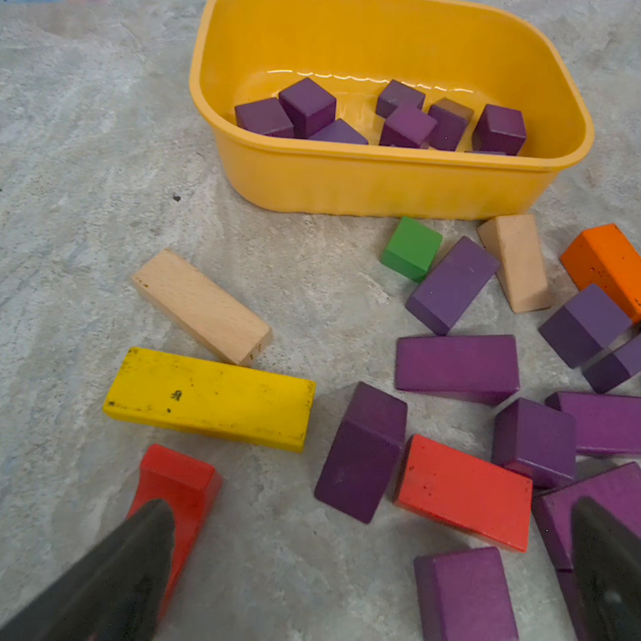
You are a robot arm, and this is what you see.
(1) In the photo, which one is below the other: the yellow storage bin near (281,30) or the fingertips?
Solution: the fingertips
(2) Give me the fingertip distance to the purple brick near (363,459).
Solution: around 3.5 inches
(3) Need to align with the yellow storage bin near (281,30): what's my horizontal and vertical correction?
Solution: left: 2.7 inches / up: 4.1 inches
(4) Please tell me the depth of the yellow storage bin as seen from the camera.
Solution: around 12.1 inches
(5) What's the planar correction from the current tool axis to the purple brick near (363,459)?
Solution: left: 0.2 inches / down: 2.3 inches
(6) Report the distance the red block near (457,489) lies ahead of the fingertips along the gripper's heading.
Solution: around 2.5 inches
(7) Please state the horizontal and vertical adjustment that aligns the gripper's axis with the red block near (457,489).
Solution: right: 1.5 inches / down: 3.0 inches
